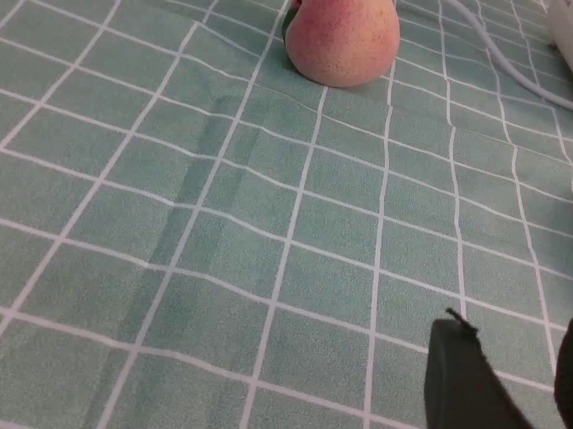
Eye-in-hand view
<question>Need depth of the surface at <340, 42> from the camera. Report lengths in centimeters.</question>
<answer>Approximately 32.2 cm.</answer>
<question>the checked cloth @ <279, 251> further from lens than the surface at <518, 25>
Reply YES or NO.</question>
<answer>NO.</answer>
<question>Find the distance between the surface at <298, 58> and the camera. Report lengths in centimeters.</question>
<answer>Approximately 34.0 cm.</answer>
